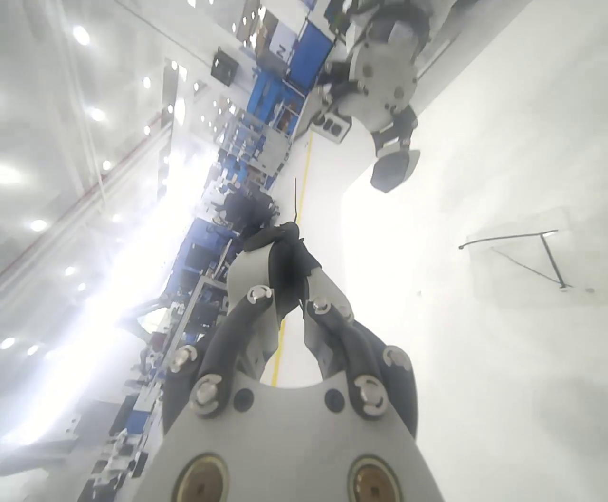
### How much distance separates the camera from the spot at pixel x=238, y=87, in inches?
About 247.7 in.

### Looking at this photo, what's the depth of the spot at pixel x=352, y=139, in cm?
About 267.9 cm.

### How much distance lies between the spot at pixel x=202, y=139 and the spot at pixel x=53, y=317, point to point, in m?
About 10.291 m.

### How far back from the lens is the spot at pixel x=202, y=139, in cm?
About 869.1 cm.

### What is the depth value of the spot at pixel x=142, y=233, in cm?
About 949.5 cm.

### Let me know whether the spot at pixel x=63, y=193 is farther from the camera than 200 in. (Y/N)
Y.

